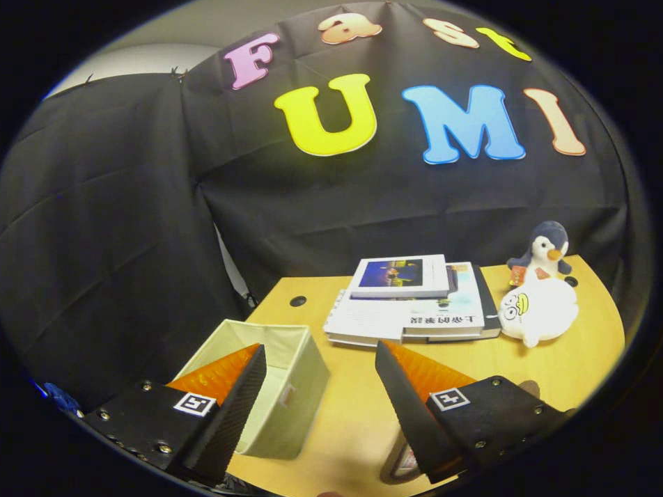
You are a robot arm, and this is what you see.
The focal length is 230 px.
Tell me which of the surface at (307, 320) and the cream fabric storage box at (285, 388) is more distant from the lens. The surface at (307, 320), I'd say.
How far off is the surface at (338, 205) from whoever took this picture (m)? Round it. Roughly 0.76 m.
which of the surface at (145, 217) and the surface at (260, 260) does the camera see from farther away Farther: the surface at (260, 260)
